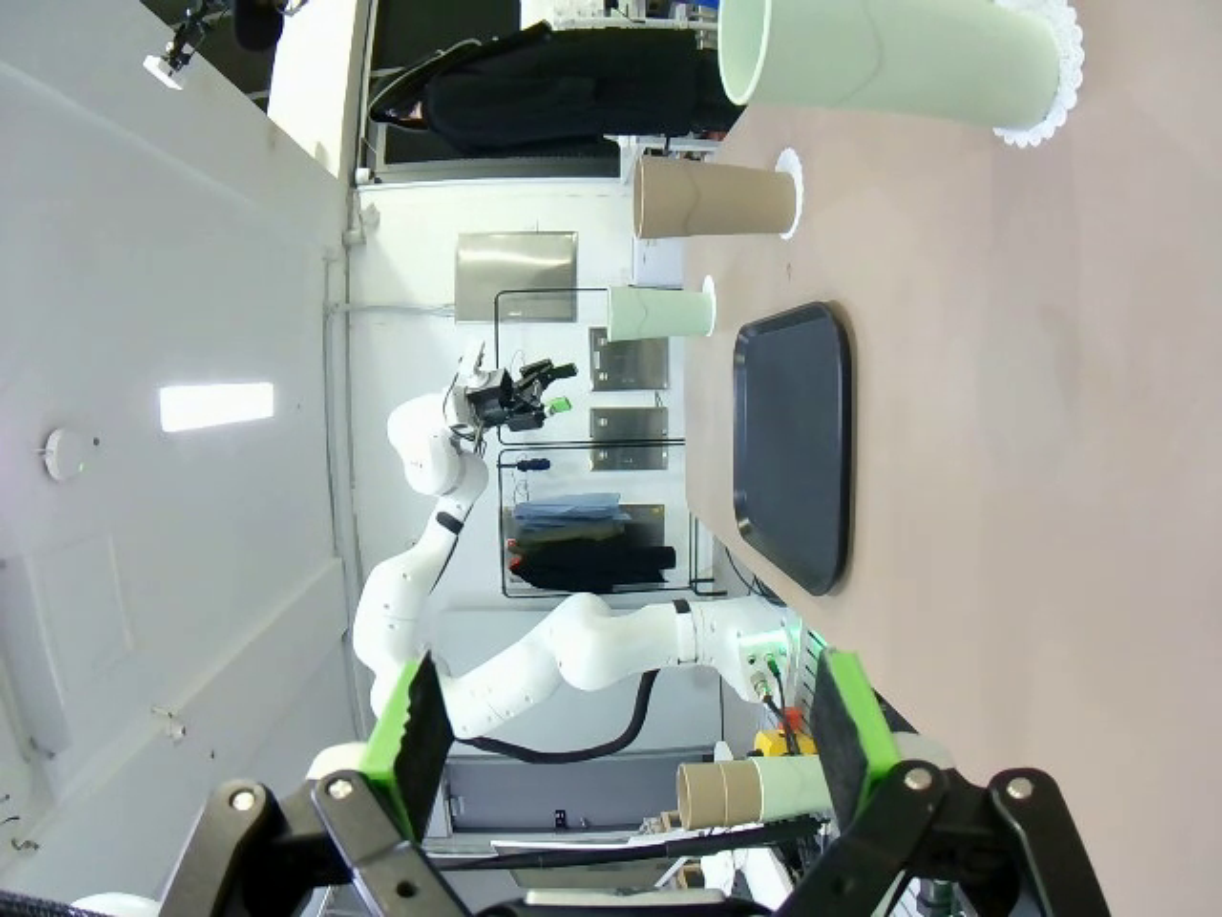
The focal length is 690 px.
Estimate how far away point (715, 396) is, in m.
1.02
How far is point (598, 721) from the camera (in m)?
4.54
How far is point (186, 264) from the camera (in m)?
2.22
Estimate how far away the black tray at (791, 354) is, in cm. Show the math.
Actual size ≈ 26.4 cm
Opposite edges: (792, 310), (792, 577)
Size in pixels = 577 - 310 = 267 px
Depth = focal length * actual size / size in pixels = 690 * 26.4 / 267 = 68.2 cm
